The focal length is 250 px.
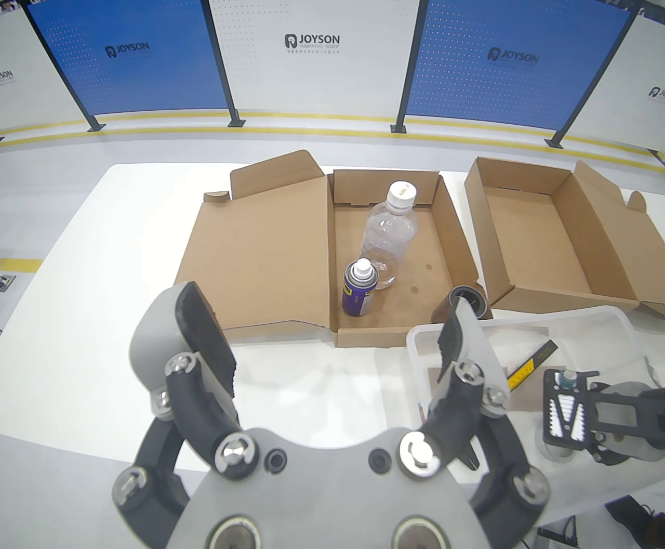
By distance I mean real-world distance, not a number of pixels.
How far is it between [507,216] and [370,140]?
195.9cm

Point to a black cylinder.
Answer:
(469, 300)

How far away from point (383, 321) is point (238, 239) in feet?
0.955

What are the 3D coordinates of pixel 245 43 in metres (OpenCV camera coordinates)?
(-0.621, -1.820, 1.763)

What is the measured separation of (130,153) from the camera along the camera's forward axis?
2.062 m

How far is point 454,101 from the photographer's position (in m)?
2.005

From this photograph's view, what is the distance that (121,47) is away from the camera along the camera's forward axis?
1.764 meters

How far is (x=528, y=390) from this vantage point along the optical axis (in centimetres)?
33.7

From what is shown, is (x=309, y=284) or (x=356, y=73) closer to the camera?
(x=309, y=284)

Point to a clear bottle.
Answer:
(390, 234)

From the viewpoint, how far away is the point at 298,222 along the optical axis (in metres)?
0.428

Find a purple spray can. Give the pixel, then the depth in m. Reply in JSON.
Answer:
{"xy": [358, 288], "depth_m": 0.319}

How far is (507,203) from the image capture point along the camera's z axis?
52.6 cm

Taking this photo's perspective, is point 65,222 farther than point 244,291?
Yes

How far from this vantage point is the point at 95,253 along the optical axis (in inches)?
18.20

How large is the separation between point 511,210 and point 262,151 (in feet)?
6.648

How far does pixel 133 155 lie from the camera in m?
2.054

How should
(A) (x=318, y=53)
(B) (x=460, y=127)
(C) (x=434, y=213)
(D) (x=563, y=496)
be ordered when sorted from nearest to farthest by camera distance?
(D) (x=563, y=496)
(C) (x=434, y=213)
(A) (x=318, y=53)
(B) (x=460, y=127)

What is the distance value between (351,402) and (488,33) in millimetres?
2556

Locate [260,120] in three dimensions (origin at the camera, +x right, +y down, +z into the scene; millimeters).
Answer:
(-626, -1537, 2262)
